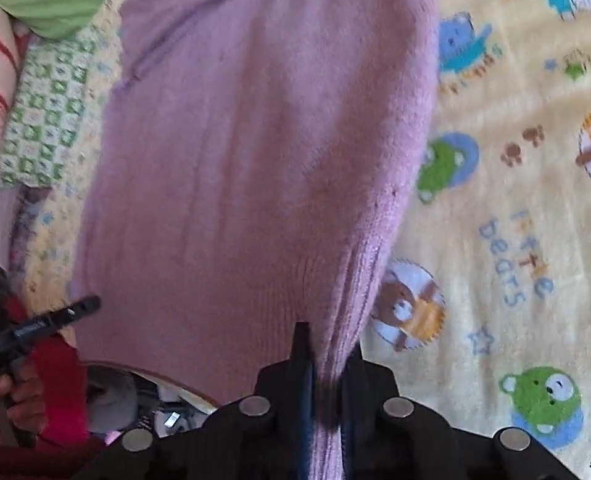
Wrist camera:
(1) Where along the depth axis is the spot at pixel <529, 53>, counting from the camera, in m?
Solution: 0.106 meters
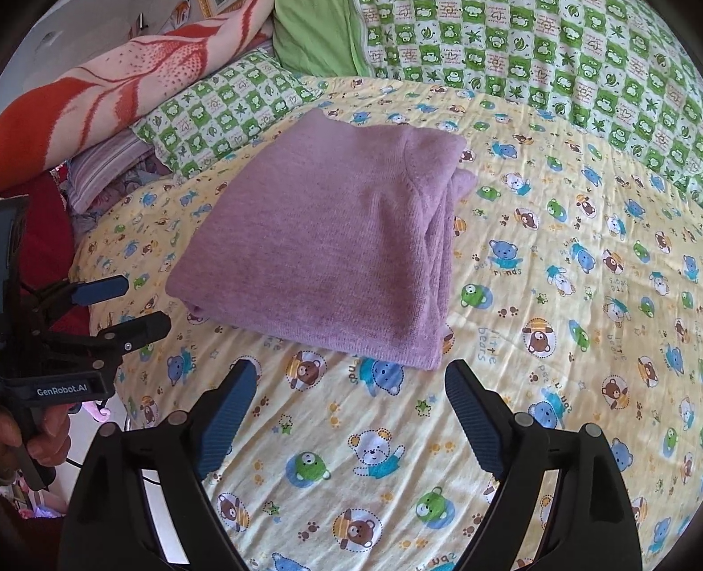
(2) Where along the depth axis is the spot at pixel <365, 305>, counting from the camera, in m?
Solution: 0.160 meters
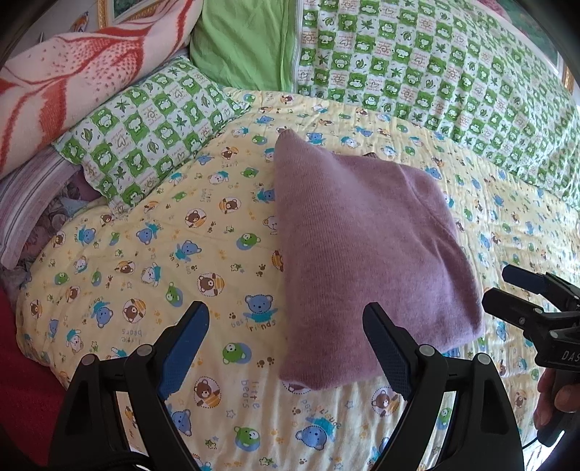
(3) Where along the depth axis is the spot at pixel <230, 298>, counting from the camera, in m?
Solution: 0.240 meters
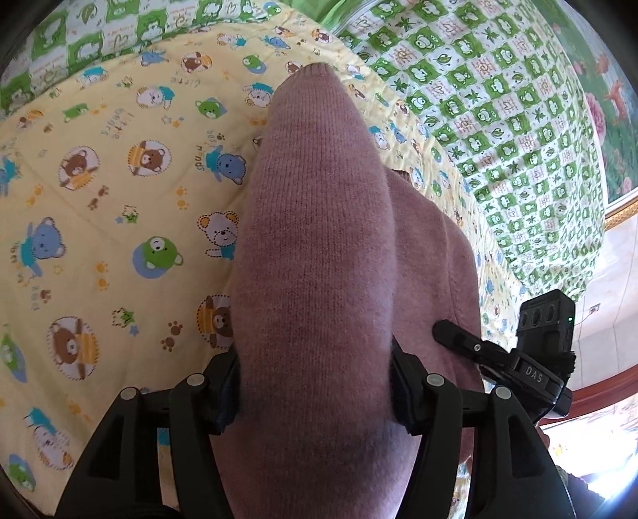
(4) Where along the depth axis is the spot at pixel <321, 444>, counting from the camera, in m?
Solution: 0.069 meters
